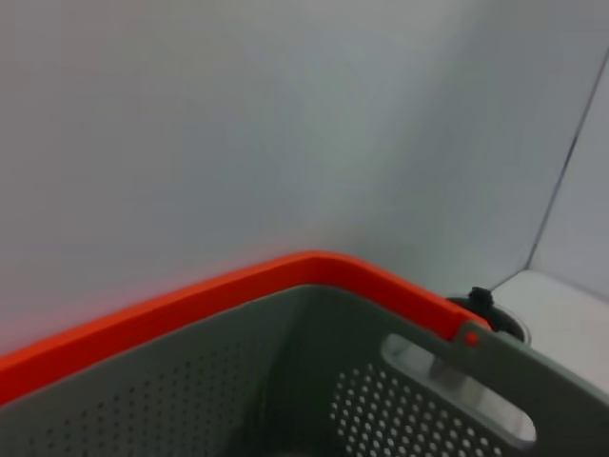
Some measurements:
which one is more distant pixel (x=407, y=28) or pixel (x=430, y=203)
1: pixel (x=407, y=28)
2: pixel (x=430, y=203)
2
which one is more distant pixel (x=572, y=118) or pixel (x=28, y=99)
1: pixel (x=28, y=99)
2: pixel (x=572, y=118)
2
which one is more distant pixel (x=164, y=108) or pixel (x=461, y=218)
1: pixel (x=164, y=108)
2: pixel (x=461, y=218)
2
I'd like the distance from the camera to pixel (x=100, y=356).
1: 628 millimetres
2: 165 millimetres
3: 322 millimetres
4: 1228 millimetres
3
